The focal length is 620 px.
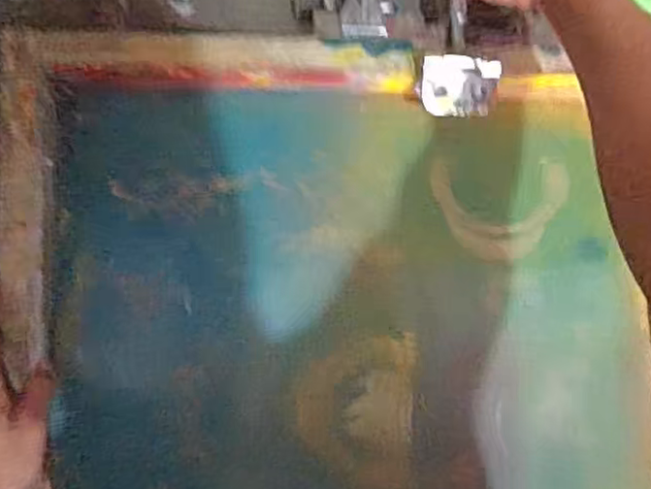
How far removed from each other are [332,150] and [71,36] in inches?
9.00

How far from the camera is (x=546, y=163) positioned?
1.775 ft

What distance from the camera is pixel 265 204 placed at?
0.519m

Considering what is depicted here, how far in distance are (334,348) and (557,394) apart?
190 mm

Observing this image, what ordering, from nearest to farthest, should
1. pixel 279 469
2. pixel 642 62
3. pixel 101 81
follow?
pixel 642 62 < pixel 279 469 < pixel 101 81

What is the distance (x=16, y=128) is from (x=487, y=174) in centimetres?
37.8

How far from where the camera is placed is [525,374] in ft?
1.641

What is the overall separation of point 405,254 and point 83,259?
0.261 m

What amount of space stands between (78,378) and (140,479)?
0.094 m

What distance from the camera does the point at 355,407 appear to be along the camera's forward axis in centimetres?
48.4

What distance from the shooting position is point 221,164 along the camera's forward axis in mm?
521

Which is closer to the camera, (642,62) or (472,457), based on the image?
(642,62)

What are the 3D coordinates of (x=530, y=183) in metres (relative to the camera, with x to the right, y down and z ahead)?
(0.176, -0.050, 0.539)

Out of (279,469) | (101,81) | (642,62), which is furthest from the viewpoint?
(101,81)

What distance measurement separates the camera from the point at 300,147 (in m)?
0.522

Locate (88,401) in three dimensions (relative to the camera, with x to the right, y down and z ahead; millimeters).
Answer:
(-187, 124, 475)

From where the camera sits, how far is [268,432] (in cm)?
47.2

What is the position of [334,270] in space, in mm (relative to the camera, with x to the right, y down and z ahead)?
(7, 22, 509)

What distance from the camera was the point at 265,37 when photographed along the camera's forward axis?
1.702ft

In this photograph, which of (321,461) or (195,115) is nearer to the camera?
(321,461)

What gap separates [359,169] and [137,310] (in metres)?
0.217

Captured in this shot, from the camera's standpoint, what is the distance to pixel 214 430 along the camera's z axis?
0.472m

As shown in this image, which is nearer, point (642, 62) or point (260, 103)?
point (642, 62)
